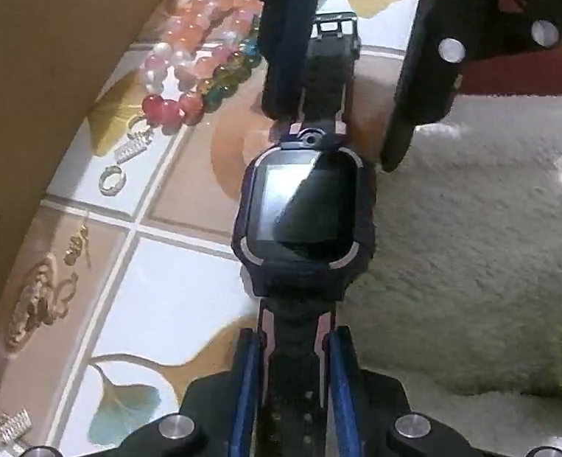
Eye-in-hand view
What is the distance between the camera and the spot at pixel (87,35)? About 7.5 inches.
What is the distance between the camera and the spot at pixel (217,351)? About 5.4 inches.
What is the distance between the camera and the spot at pixel (72,368)? About 5.7 inches.
What is the distance between the camera and the spot at pixel (286,10)? About 5.5 inches.
What is the distance between the camera and the spot at pixel (317,257)? About 4.7 inches.
What is the distance between the camera and the spot at pixel (284,21)? About 5.6 inches.
